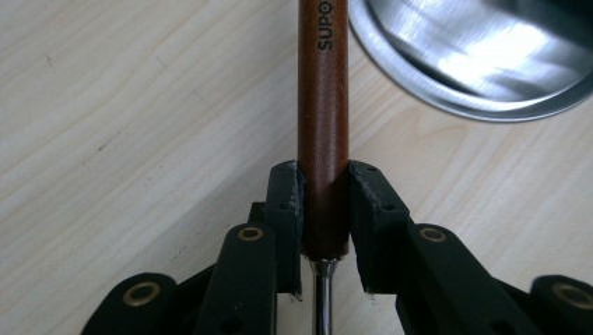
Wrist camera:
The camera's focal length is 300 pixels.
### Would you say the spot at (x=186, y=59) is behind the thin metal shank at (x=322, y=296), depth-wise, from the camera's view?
Yes

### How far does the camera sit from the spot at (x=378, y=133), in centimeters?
13.8 centimeters

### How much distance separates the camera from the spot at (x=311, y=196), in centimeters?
9.6 centimeters

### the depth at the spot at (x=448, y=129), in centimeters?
13.9 centimeters

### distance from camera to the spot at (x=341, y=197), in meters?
0.097 meters

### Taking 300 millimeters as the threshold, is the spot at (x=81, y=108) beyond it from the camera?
No

